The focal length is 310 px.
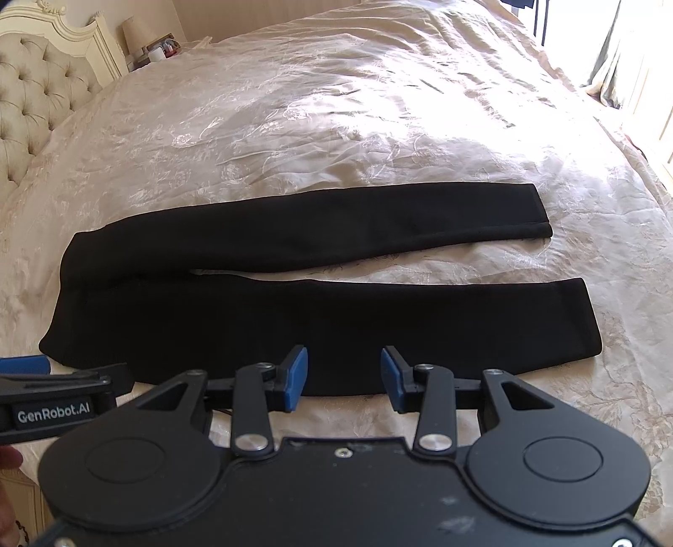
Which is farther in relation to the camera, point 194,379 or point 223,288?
point 223,288

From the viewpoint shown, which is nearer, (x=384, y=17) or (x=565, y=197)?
(x=565, y=197)

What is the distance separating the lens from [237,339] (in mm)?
339

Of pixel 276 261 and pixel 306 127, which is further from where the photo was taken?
pixel 306 127

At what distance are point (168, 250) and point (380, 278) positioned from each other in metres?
0.311

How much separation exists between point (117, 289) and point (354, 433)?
0.413 metres

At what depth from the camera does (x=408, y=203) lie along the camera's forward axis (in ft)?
1.344

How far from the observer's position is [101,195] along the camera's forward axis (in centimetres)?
56.5

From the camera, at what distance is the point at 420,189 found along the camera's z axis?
1.372 feet

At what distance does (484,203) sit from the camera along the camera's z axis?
388mm

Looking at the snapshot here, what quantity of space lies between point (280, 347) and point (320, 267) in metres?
0.110

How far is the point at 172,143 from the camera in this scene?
616 millimetres

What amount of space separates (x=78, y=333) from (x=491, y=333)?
1.964 ft

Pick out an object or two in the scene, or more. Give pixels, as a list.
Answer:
- small lamp (137, 35)

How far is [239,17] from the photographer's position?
1.590 metres

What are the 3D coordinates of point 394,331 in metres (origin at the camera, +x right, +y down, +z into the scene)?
(0.051, 0.055, 0.318)

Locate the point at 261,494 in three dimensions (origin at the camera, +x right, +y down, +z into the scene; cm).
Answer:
(-1.4, 3.7, 4.3)

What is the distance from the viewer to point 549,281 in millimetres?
320
